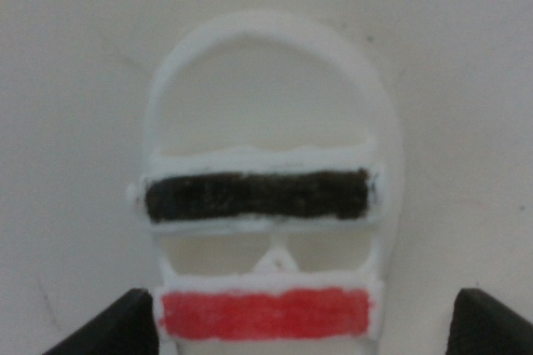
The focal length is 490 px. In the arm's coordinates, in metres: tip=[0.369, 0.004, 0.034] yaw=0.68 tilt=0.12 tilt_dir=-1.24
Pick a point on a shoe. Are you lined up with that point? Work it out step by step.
Shoe: at (263, 217)
Where the gripper would land: (307, 292)
Error right in the picture: about -0.009 m
Error up in the picture: about 0.040 m
Picture right, in the arm's axes = (cos(yaw), sin(yaw)) = (cos(0.68), sin(0.68)) = (0.778, 0.629)
Picture up, in the arm's axes = (-sin(yaw), cos(yaw)) = (-0.629, 0.778)
Move = error right * picture right + error up * picture up = -0.009 * (0.778, 0.629) + 0.040 * (-0.629, 0.778) = (-0.032, 0.025) m
New position = tip + move = (0.369, 0.004) + (-0.032, 0.025) = (0.337, 0.029) m
Length of the move = sqrt((-0.032)^2 + 0.025^2) = 0.041 m
Lined up (within 0.02 m)? 0.041 >= 0.02, so no
